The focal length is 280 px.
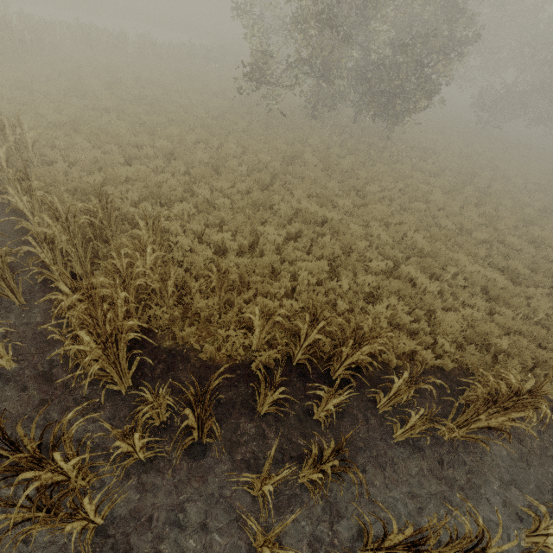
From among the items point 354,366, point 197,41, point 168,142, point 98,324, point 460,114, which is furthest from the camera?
point 197,41

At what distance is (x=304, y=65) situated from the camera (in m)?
14.1

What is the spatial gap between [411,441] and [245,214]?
722 centimetres

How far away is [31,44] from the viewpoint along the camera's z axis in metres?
17.9

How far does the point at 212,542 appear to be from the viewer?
357cm

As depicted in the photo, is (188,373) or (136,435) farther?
(188,373)

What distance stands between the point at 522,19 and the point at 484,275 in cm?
3236

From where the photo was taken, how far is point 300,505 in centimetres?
401

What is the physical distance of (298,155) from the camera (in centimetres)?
1328

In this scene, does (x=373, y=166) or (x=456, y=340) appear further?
(x=373, y=166)

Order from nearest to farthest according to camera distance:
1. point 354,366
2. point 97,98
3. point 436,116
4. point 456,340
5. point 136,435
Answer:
point 136,435 → point 354,366 → point 456,340 → point 97,98 → point 436,116

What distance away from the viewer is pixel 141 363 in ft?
16.5

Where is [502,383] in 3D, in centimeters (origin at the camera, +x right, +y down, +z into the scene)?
(381, 180, 467)

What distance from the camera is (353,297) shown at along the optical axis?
6.89 meters

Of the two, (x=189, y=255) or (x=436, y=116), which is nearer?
(x=189, y=255)

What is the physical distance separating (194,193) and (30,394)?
701 cm

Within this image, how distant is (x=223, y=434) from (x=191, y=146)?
37.5ft

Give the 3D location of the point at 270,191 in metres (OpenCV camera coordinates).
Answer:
(-0.25, -3.24, 10.52)

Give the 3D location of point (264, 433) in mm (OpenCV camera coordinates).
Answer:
(-194, 2606, 4594)
